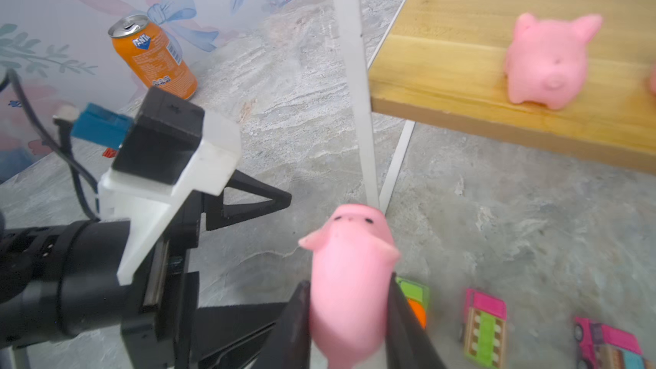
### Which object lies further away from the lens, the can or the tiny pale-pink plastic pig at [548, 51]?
The can.

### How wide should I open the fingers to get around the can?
6.4 centimetres.

